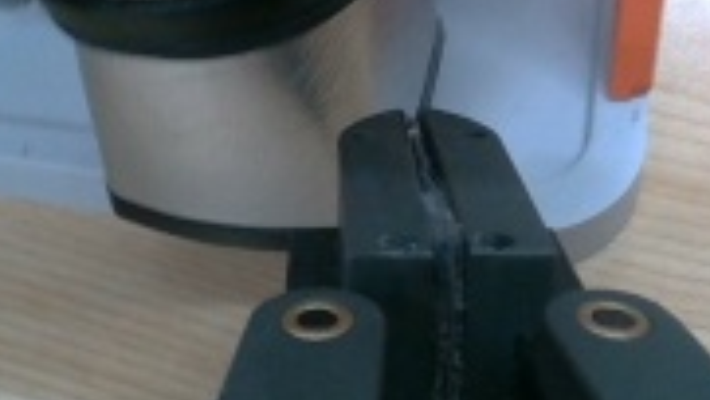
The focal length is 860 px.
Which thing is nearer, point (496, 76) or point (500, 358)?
point (500, 358)

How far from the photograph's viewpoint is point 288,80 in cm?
10.4

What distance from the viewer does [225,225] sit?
11.4 centimetres

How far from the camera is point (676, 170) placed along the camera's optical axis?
0.497 feet

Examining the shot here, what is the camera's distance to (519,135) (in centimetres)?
14.8

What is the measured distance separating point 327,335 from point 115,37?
5.8cm

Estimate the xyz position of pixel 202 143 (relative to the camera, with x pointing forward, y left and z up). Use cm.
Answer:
(10.8, 2.0, 0.7)

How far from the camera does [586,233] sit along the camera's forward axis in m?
0.139

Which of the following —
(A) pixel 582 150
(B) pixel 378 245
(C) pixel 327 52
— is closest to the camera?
(B) pixel 378 245

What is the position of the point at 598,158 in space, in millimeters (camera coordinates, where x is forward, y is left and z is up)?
(141, -40, 7)

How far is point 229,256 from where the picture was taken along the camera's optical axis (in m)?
0.153

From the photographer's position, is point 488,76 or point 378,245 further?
point 488,76

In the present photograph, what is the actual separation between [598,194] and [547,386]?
0.247 feet

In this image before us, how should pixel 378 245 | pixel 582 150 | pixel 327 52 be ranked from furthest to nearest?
pixel 582 150 → pixel 327 52 → pixel 378 245

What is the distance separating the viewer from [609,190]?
138 mm

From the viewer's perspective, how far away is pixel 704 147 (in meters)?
0.154

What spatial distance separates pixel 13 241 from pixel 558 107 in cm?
10.3

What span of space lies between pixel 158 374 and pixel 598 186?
78mm

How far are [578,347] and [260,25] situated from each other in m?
0.059

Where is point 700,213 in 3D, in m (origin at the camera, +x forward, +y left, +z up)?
(0.146, -0.059, -0.002)

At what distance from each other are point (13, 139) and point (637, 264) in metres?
0.115

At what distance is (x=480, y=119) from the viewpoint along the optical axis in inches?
5.97

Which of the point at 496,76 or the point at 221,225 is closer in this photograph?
the point at 221,225
